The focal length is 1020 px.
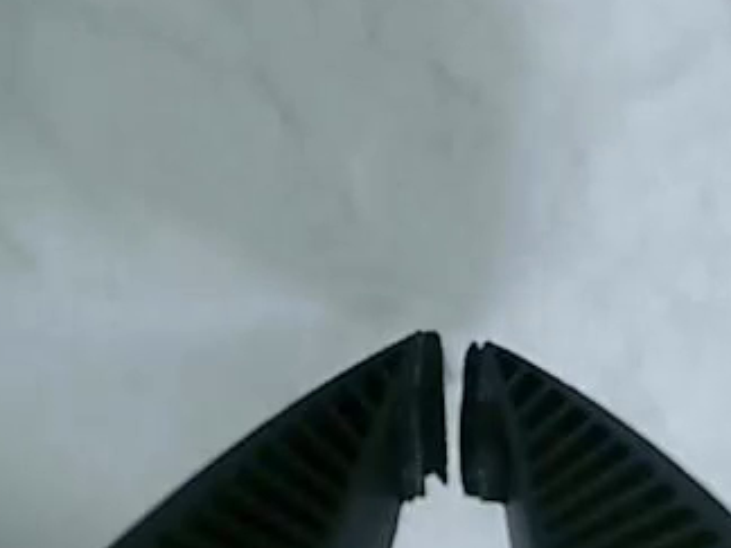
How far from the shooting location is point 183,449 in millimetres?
155

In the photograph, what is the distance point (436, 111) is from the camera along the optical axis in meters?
0.125

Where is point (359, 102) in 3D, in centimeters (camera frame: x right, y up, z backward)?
(-0.1, 2.1, -12.6)

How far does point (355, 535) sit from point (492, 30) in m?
0.059

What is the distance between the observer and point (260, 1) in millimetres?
122

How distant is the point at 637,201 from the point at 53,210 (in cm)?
7.6

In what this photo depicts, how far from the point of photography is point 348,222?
13.4cm

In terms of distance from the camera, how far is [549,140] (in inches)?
4.94

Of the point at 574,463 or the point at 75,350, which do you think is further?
the point at 75,350

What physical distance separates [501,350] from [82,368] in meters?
0.062

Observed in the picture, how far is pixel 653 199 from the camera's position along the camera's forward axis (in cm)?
12.7

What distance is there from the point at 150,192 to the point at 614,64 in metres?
0.061

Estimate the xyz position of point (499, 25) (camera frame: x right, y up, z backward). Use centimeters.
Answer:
(1.6, 3.0, -12.0)

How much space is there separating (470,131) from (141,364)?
0.058 meters

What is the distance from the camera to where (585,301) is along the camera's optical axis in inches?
5.33

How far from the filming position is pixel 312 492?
0.341ft

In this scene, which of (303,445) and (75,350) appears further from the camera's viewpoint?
(75,350)

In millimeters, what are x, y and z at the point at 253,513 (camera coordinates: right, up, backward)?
(-10, -22, -100)

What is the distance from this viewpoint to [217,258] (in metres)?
0.139
